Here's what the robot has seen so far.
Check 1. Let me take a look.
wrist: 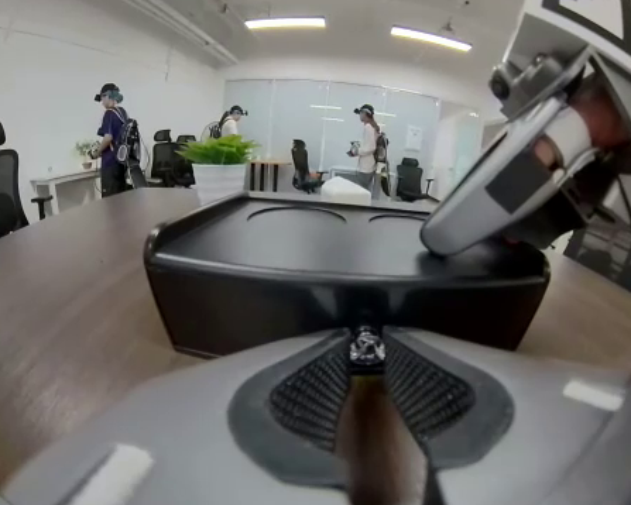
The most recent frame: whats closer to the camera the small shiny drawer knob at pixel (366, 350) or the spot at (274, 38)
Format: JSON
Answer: {"answer": "small shiny drawer knob at pixel (366, 350)"}
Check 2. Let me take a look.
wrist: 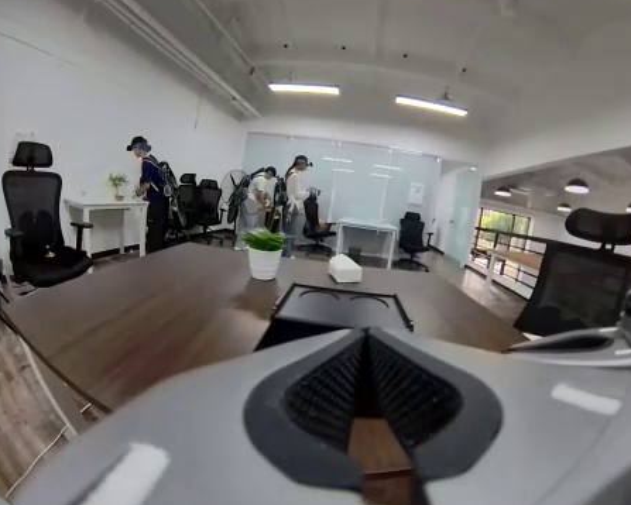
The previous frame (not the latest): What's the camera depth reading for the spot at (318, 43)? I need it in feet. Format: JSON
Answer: {"answer_ft": 9.1}
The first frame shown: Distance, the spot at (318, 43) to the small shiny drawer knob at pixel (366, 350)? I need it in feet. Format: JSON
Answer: {"answer_ft": 15.1}
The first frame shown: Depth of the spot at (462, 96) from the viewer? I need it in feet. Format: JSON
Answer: {"answer_ft": 9.0}
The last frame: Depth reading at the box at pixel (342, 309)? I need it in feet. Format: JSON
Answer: {"answer_ft": 1.3}
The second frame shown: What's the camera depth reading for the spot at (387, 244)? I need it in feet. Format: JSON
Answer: {"answer_ft": 11.9}
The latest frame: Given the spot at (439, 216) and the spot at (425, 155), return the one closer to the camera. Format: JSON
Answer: {"answer": "spot at (425, 155)"}
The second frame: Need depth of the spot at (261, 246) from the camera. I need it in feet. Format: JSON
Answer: {"answer_ft": 2.1}
